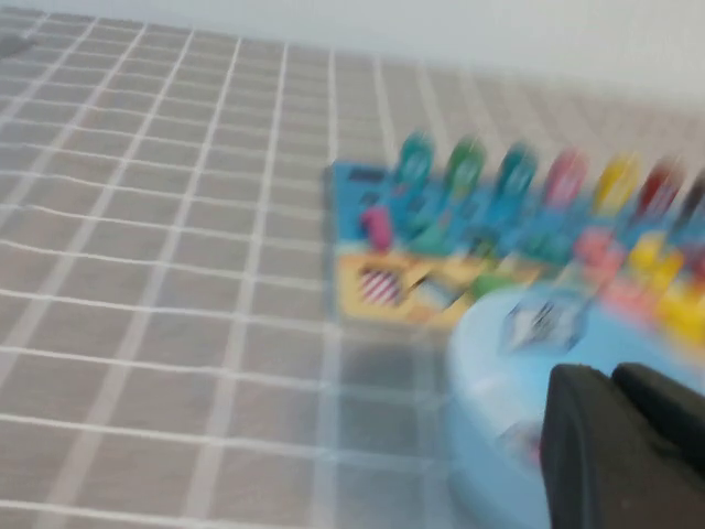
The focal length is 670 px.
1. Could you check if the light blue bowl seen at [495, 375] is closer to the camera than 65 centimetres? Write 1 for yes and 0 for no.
1
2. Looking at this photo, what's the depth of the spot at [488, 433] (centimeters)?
24.0 centimetres
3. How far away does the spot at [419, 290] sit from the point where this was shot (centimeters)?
36.4 centimetres
